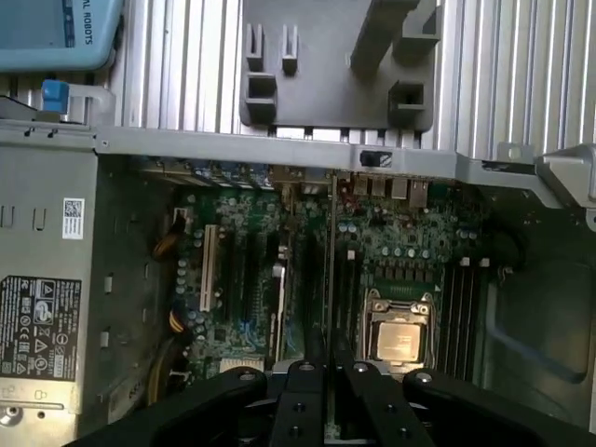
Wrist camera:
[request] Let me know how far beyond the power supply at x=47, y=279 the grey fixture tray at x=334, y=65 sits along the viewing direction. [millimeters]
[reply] 161mm
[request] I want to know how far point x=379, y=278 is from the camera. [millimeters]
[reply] 377mm
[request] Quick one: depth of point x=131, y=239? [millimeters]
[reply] 284mm
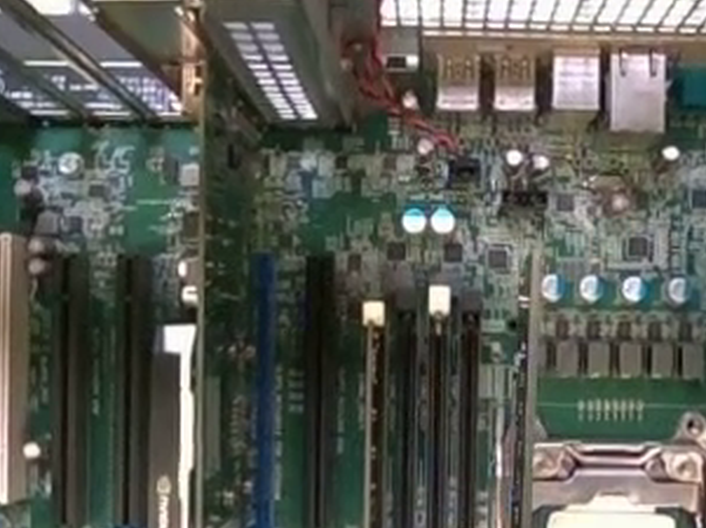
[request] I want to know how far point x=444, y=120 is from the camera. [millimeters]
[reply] 308mm
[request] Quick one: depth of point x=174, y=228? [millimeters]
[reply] 316mm
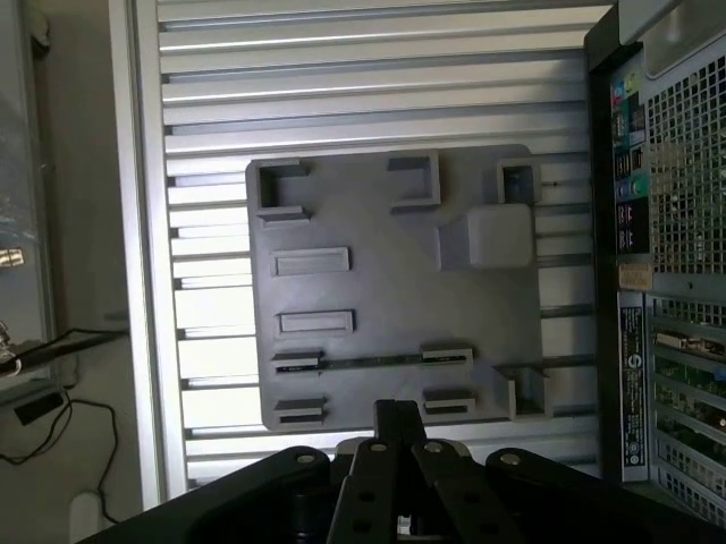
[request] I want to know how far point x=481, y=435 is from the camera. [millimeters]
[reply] 346mm
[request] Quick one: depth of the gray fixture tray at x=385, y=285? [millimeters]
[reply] 337mm
